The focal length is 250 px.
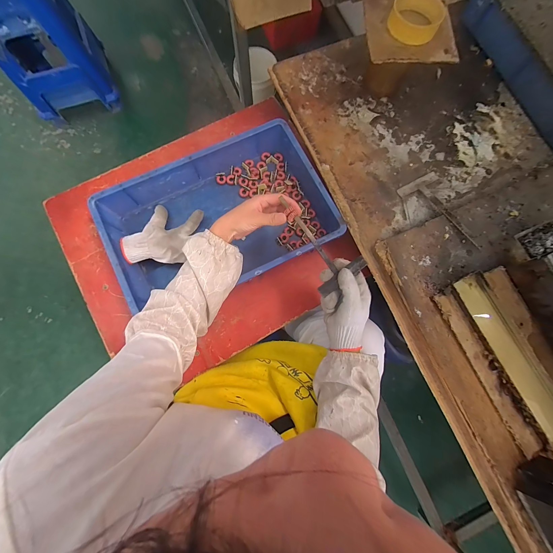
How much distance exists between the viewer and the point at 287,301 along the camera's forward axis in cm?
53.7

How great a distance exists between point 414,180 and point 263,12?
647 millimetres

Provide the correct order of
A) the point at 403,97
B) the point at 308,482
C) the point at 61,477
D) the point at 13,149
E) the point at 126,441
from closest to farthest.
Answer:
1. the point at 308,482
2. the point at 61,477
3. the point at 126,441
4. the point at 403,97
5. the point at 13,149

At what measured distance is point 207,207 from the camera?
22.55 inches

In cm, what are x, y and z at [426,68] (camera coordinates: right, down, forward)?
(33.9, -46.9, 55.9)

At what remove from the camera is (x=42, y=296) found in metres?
1.175

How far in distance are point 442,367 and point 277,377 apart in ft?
0.941

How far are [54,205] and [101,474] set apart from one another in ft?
2.030

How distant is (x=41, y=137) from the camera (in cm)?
131.2

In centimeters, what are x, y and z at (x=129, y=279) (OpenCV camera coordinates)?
(-28.1, 0.5, 47.5)

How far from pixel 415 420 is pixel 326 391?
1061 mm

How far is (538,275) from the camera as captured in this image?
389 millimetres

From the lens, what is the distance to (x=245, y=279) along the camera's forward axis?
0.463 metres

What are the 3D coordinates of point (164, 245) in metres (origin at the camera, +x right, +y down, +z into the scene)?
(-0.224, -0.063, 0.495)

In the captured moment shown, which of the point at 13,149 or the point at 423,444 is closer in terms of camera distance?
the point at 423,444

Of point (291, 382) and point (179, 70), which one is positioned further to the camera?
point (179, 70)

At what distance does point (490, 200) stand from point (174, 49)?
73.46 inches

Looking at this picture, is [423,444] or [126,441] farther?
[423,444]

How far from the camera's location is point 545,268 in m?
0.372

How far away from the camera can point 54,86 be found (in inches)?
46.38

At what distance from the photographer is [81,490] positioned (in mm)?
145

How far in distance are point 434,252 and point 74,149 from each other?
1.743 meters

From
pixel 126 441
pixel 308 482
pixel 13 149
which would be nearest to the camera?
pixel 308 482
